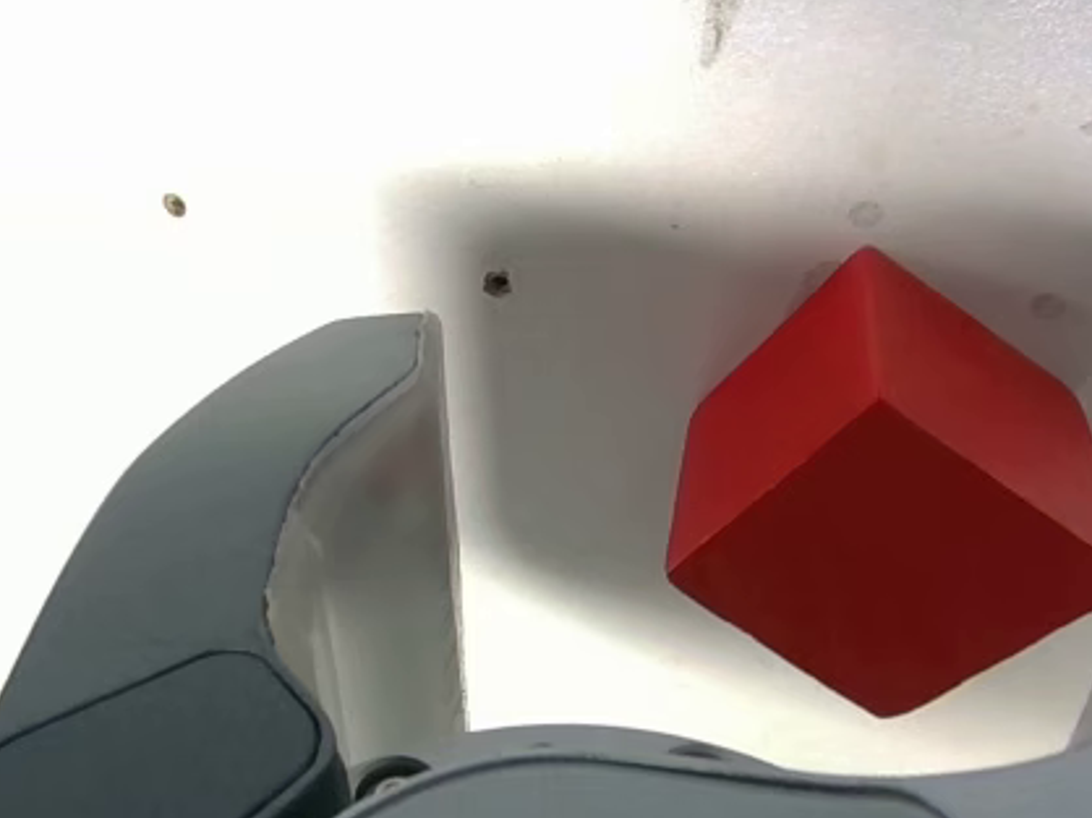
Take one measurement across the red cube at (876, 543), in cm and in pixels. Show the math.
Real size ≈ 5.5 cm
Edge pixels: (789, 663), (1018, 351)
Size in the image = sqrt((1018 - 789)^2 + (663 - 351)^2) = 387 px
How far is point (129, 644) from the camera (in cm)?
7.8
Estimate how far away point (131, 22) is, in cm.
15.9
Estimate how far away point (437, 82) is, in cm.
15.0
